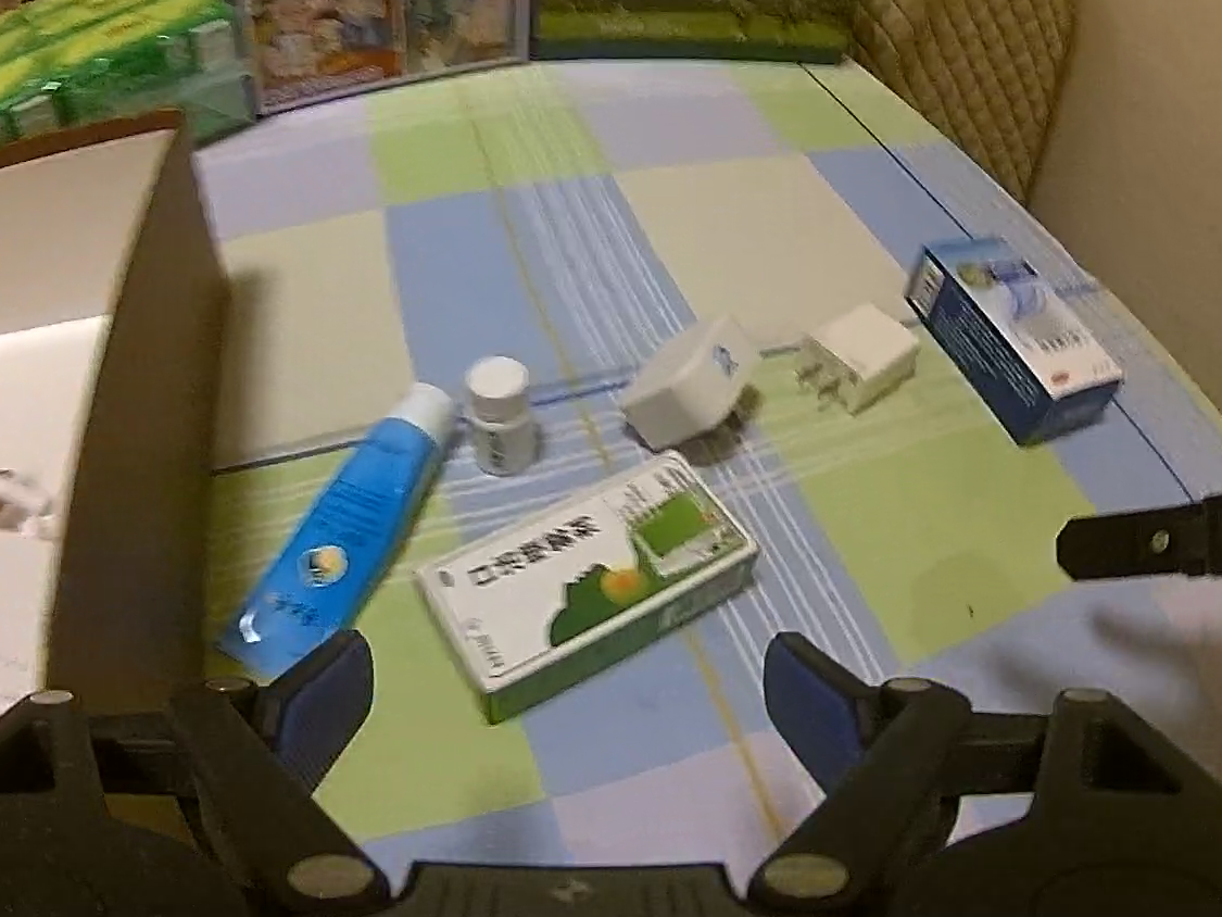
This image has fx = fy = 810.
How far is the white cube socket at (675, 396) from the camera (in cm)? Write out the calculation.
Actual size ≈ 6.4 cm
Endpoints: (635, 429), (748, 338)
Size in pixels = √((748 − 635)² + (429 − 338)²) = 145 px
Distance from the camera = focal length × actual size ÷ size in pixels = 810 × 6.4 ÷ 145 = 35.8 cm
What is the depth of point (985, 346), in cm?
37.9
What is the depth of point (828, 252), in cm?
46.1
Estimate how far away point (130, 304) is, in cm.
24.7
